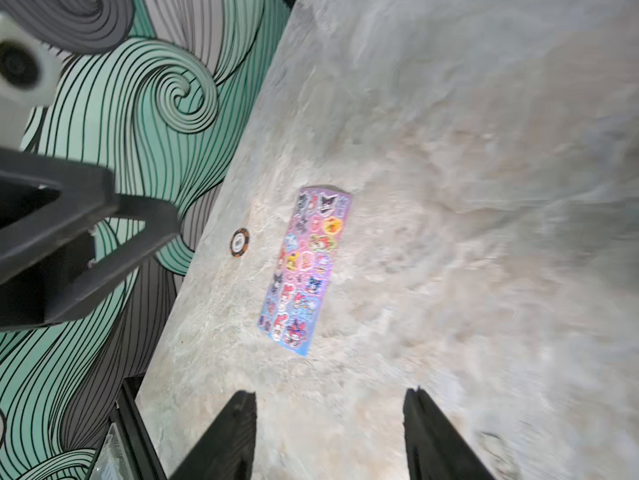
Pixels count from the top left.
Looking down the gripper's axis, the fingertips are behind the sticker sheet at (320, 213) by 25.0 centimetres.
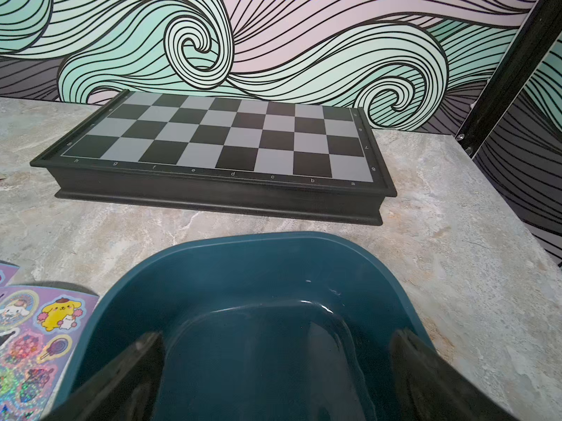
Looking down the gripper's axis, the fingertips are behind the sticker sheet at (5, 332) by 4.6 centimetres.
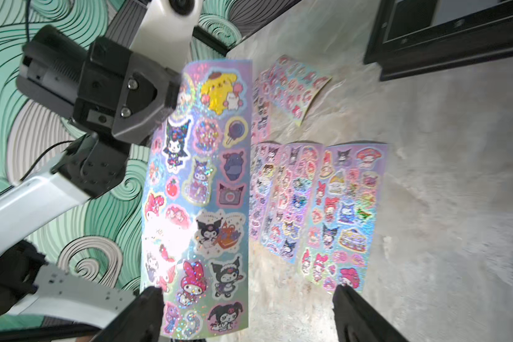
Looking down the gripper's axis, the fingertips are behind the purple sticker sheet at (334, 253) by 12.6 centimetres.
